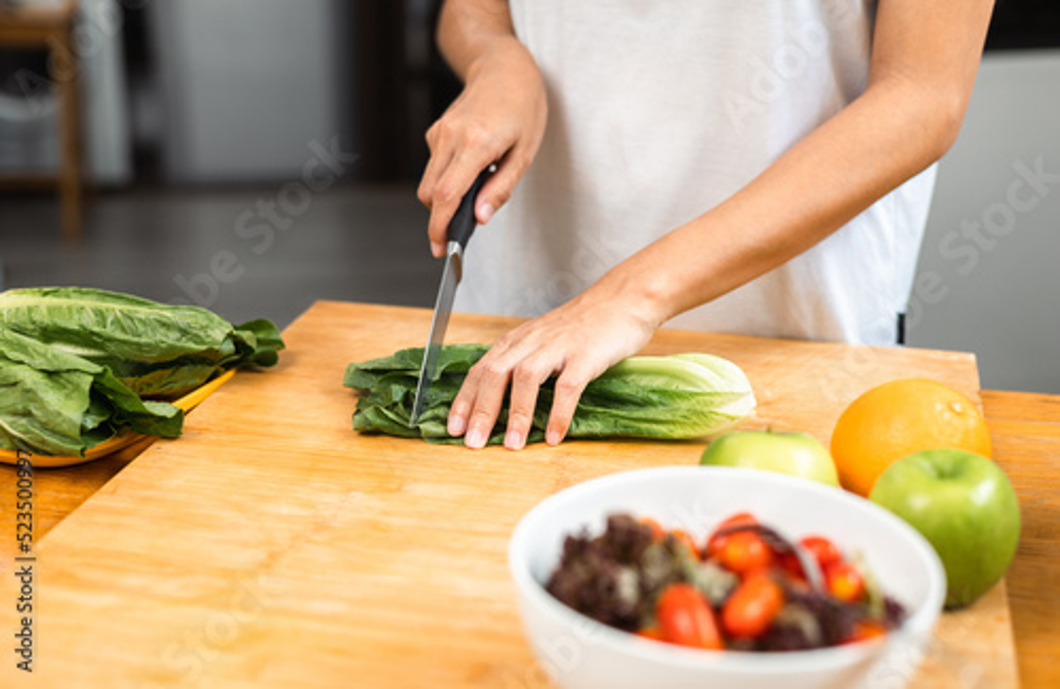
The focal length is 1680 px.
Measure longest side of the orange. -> 88mm
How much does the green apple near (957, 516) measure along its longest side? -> 77mm
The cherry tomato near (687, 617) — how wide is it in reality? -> 24mm
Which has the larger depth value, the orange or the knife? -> the knife
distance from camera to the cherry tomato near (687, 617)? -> 728mm
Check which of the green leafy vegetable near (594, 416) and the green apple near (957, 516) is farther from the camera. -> the green leafy vegetable
